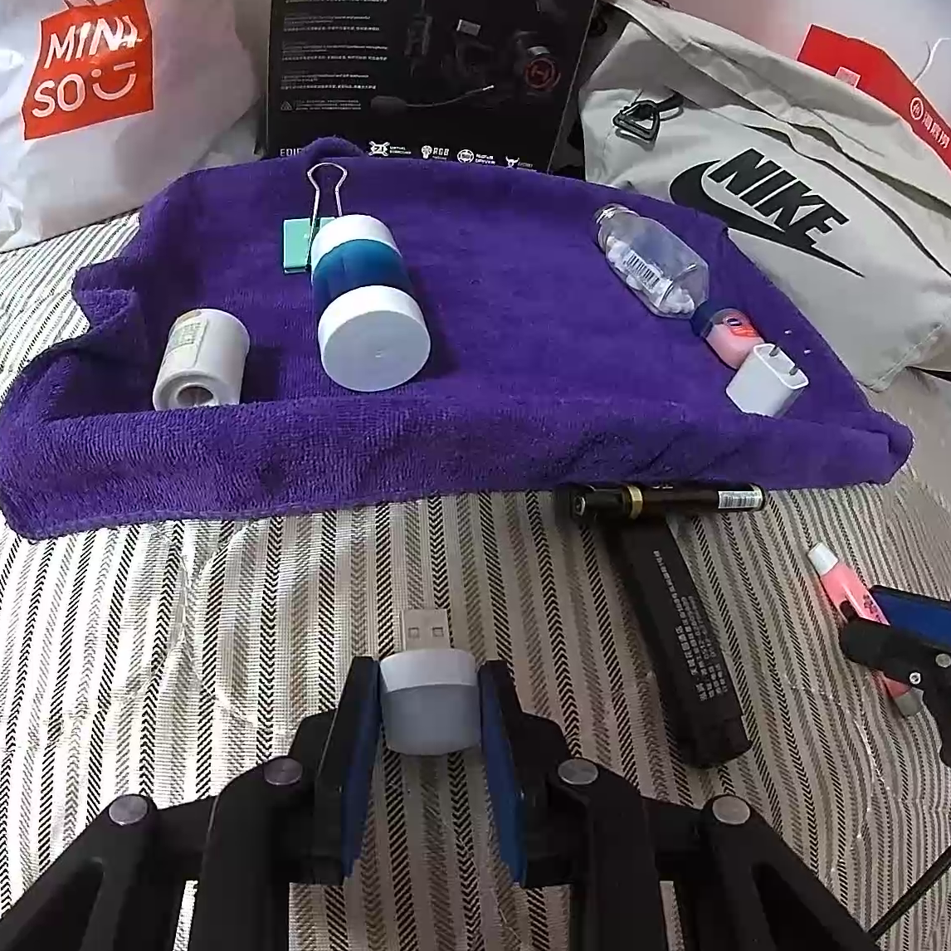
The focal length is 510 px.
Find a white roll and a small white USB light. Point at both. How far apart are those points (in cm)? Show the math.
White roll: at (200, 361), depth ≈ 13.5 cm
Small white USB light: at (428, 701), depth ≈ 10.7 cm
Offset in the image plane ≈ 11.2 cm
Depth offset = 13.5 - 10.7 = 2.8 cm
Straight-line distance = √(offset in the image plane² + depth offset²) = √(11.2² + 2.8²) = 11.5 cm
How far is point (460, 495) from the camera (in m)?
0.157
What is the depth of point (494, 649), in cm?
13.4
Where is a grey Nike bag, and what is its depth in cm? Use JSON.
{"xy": [808, 220], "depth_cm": 20.8}
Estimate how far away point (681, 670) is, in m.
0.127
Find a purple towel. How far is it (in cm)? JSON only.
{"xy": [518, 402], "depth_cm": 13.1}
